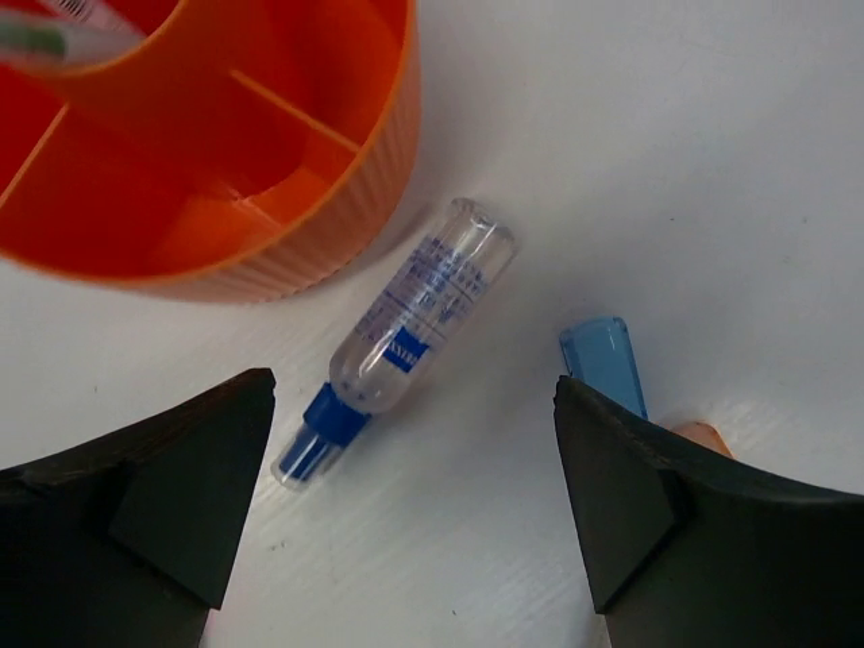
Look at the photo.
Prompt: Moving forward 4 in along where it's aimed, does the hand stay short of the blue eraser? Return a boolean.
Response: false

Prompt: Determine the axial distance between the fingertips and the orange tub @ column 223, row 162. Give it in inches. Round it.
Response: 3 in

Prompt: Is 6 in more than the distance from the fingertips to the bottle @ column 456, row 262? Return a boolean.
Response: true

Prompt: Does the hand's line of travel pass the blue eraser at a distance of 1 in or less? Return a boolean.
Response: false

